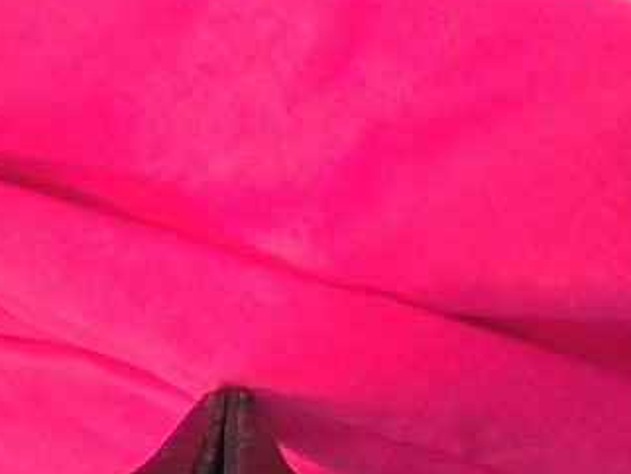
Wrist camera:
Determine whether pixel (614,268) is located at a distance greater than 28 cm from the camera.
Nope
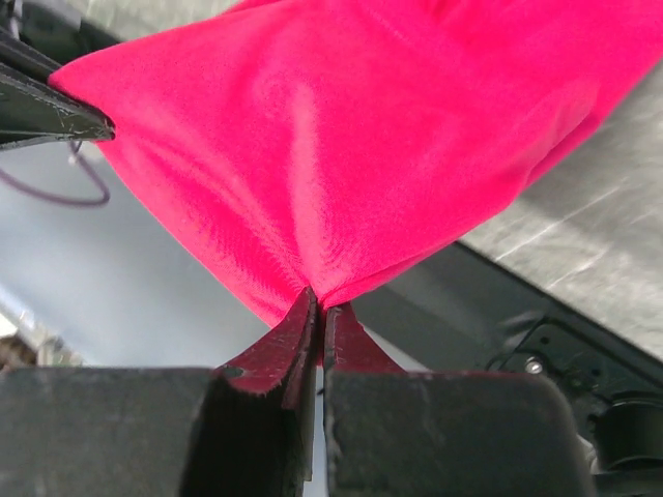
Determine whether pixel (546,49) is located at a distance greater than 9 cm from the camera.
Yep
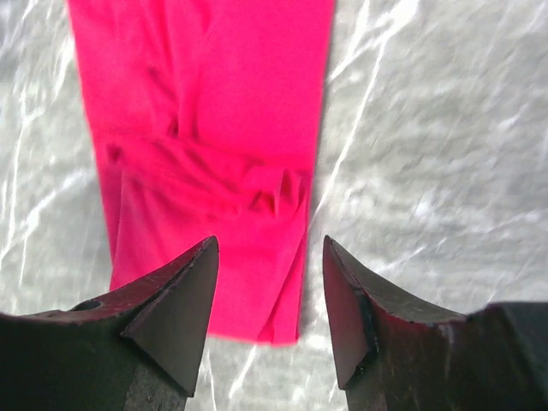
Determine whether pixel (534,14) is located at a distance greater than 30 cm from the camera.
Nope
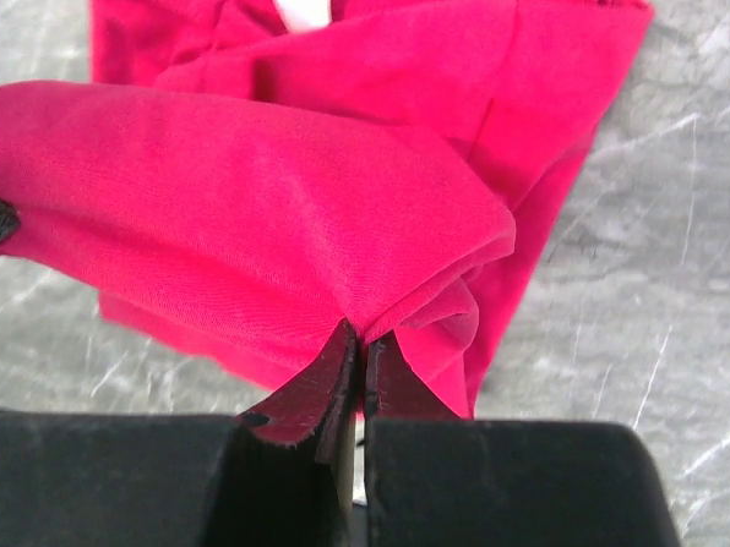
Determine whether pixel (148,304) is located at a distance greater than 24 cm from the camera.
Nope
